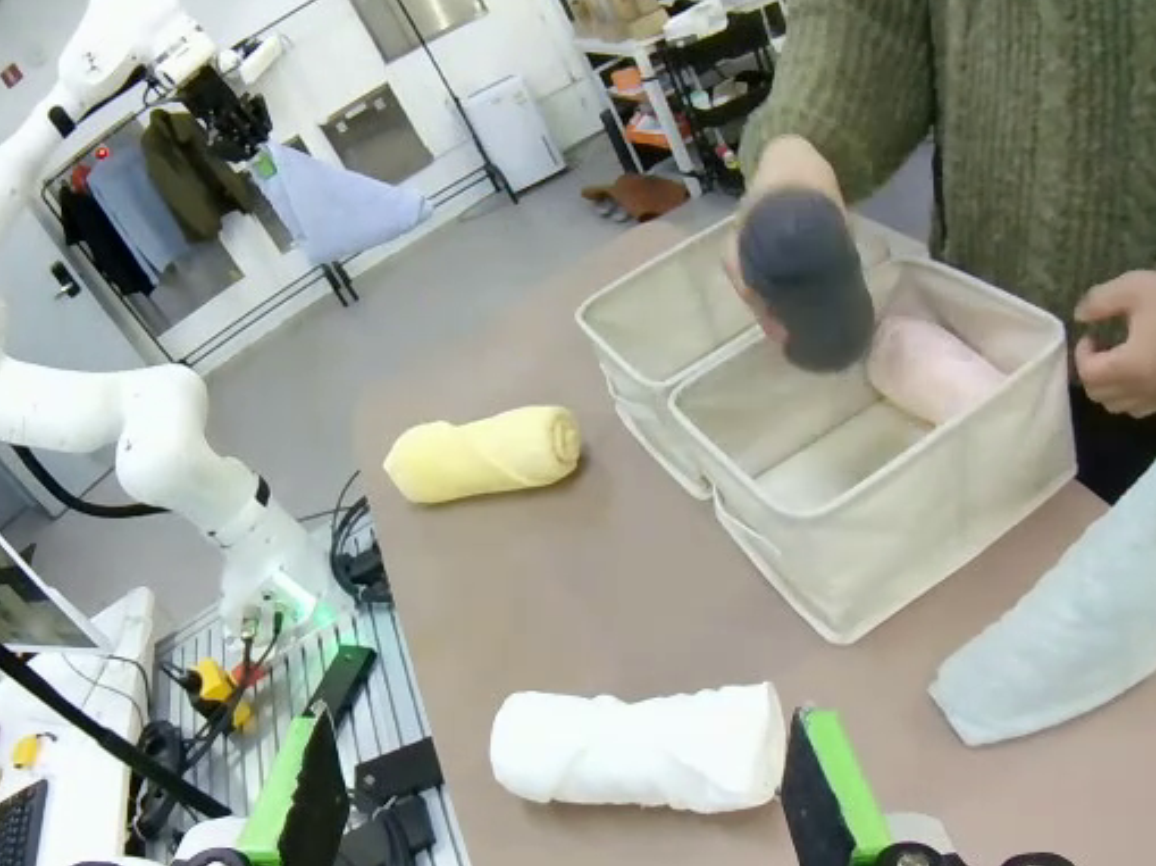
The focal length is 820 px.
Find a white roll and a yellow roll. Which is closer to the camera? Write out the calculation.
White roll: pixel (705, 751), depth ≈ 51.5 cm
Yellow roll: pixel (523, 448), depth ≈ 87.0 cm
Comparison: 51.5 < 87.0
Closer to the camera: white roll
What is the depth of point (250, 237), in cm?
402.8
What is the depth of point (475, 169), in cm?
429.2
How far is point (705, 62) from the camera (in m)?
2.846
